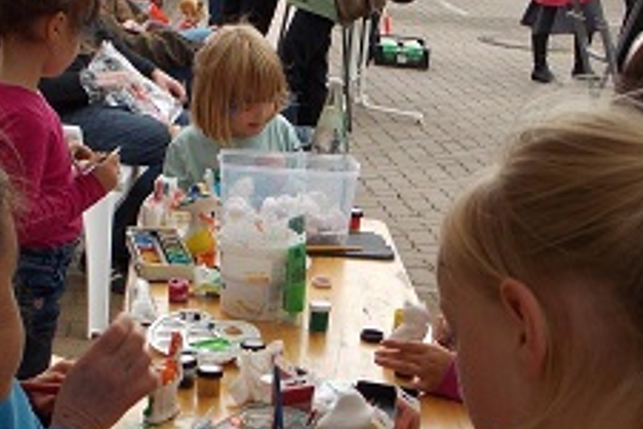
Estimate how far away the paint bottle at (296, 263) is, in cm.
328.7
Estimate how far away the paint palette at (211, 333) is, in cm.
313.1
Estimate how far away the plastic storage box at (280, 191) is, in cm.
389.3
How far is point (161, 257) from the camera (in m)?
3.617
